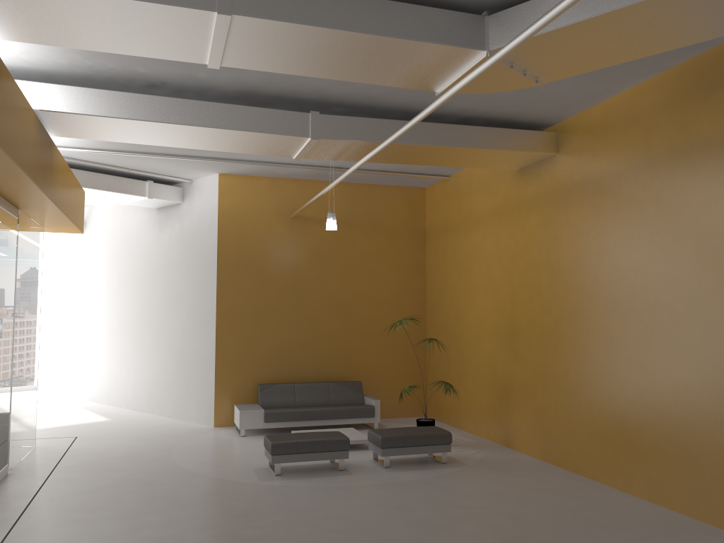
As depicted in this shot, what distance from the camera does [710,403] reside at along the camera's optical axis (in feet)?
19.3

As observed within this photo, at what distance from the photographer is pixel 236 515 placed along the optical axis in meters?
6.12

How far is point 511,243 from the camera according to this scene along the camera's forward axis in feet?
30.7

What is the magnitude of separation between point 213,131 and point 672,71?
4.95m

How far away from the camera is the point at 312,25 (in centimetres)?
468

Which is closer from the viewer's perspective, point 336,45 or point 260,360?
point 336,45

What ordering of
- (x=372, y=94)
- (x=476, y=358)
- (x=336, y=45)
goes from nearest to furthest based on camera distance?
(x=336, y=45), (x=372, y=94), (x=476, y=358)

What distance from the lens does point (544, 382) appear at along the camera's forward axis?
8459mm

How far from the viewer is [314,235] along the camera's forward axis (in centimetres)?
1174

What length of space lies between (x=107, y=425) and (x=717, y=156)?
33.4 ft

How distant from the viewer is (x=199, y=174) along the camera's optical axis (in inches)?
447

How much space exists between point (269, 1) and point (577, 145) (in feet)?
15.6

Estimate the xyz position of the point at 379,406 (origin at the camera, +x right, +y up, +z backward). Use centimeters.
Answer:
(30, -233, -1081)

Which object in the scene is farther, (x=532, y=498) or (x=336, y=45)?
(x=532, y=498)

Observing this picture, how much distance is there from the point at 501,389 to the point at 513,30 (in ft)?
19.5

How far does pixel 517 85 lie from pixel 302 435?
4.93 metres

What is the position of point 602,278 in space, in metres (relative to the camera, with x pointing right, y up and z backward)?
(2.84, -0.09, -7.39)

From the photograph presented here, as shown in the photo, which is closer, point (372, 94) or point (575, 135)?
point (372, 94)

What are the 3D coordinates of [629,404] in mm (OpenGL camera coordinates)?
(2953, -1463, -6919)

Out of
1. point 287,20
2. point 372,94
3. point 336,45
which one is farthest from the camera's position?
point 372,94

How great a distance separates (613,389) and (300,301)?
600 centimetres

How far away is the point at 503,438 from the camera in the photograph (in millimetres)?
9452

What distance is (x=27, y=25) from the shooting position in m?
4.69
